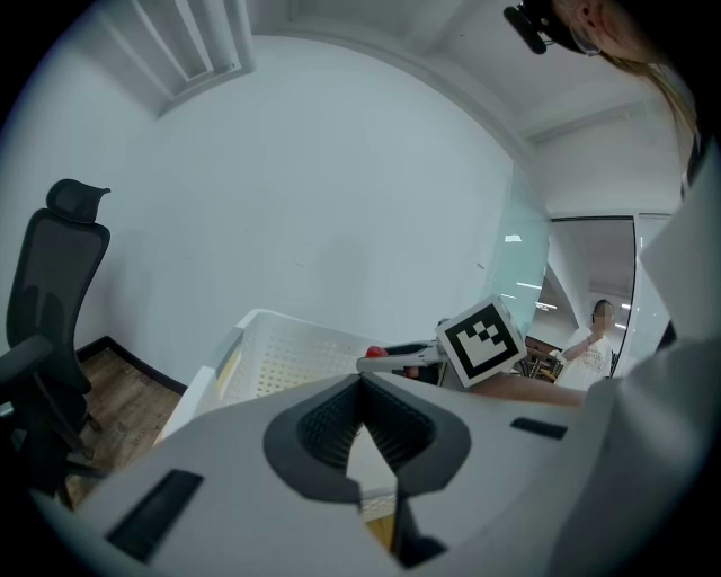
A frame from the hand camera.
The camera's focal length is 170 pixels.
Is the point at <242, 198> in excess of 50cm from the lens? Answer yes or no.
Yes
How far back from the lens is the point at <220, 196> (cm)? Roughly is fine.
Approx. 59cm
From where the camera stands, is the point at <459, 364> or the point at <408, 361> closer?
The point at <459, 364>
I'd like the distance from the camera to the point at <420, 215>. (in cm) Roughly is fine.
Approx. 85cm
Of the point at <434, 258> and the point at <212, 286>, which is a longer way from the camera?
The point at <434, 258>
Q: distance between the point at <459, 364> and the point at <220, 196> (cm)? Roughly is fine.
Approx. 99cm
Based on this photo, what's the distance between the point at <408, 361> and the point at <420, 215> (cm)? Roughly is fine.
Approx. 86cm
